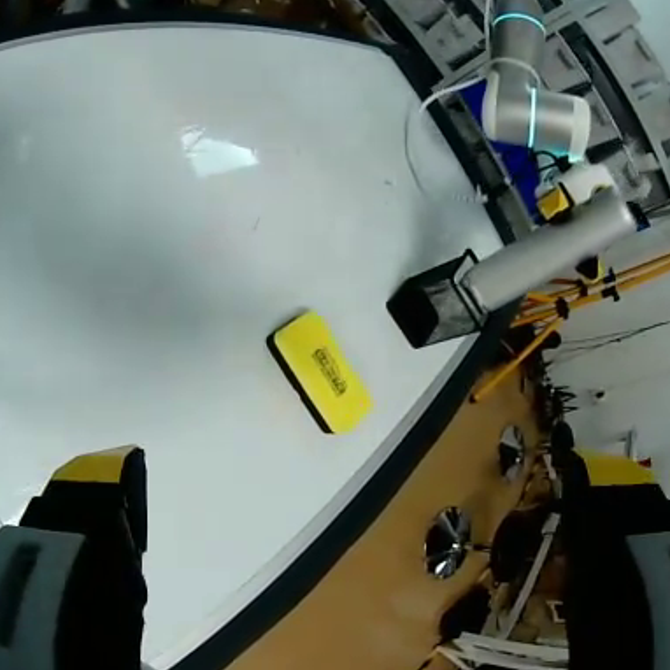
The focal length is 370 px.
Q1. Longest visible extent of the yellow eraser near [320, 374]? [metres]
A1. The physical length of the yellow eraser near [320, 374] comes to roughly 0.109 m.

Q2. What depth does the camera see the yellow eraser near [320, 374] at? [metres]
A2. The estimated depth of the yellow eraser near [320, 374] from the camera is 0.313 m.

